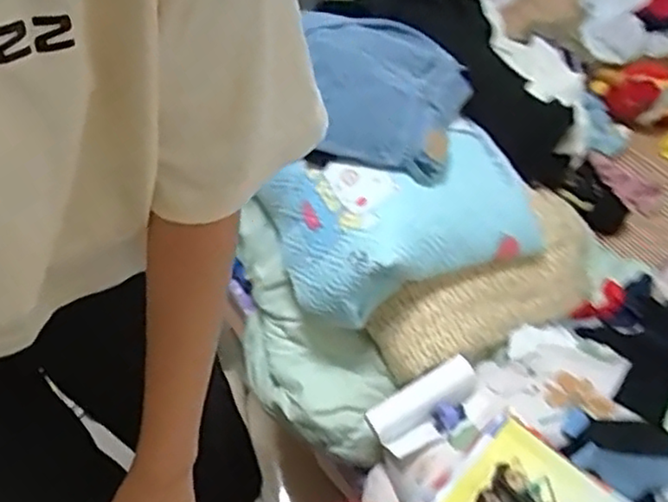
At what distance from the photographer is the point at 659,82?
149.0cm

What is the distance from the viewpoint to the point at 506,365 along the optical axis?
108.2 centimetres

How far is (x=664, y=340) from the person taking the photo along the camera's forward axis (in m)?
1.197

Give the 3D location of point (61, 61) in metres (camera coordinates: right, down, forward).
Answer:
(-0.110, -0.076, 0.270)

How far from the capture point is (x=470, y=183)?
3.581 feet

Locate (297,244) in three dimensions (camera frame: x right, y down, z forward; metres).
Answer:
(-0.058, -0.010, 1.051)

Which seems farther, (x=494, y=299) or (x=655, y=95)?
(x=655, y=95)

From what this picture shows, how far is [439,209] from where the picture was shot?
1.068 m

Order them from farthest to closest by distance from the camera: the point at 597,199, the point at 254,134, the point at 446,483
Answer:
the point at 597,199
the point at 446,483
the point at 254,134

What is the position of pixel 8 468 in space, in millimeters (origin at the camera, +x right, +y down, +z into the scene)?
(-524, 350, 1079)

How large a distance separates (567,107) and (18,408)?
112.1 cm

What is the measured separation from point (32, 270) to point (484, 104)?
45.44 inches

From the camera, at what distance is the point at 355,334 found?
1.128 metres

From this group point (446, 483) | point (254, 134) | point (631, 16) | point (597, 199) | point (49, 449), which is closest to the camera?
point (254, 134)

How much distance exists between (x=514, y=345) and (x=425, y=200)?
282 millimetres

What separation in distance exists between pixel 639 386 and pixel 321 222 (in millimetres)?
589

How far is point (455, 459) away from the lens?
3.198 ft

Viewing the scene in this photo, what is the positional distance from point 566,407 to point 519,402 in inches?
2.67

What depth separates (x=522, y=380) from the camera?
105.9 cm

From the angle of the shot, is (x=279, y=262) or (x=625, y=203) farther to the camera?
(x=625, y=203)

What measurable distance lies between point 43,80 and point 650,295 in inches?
48.89

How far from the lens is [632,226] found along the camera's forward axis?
1431mm
